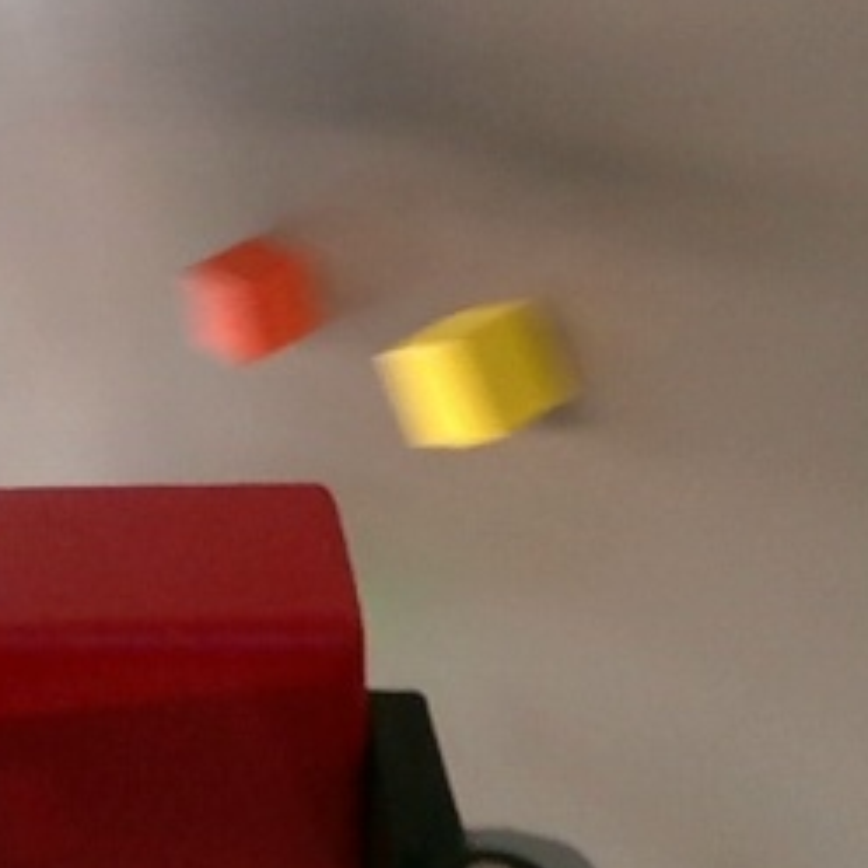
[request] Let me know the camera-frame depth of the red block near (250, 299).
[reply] Seen from the camera, the red block near (250, 299) lies at a depth of 29.7 inches.
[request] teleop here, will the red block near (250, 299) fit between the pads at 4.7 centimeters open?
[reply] no
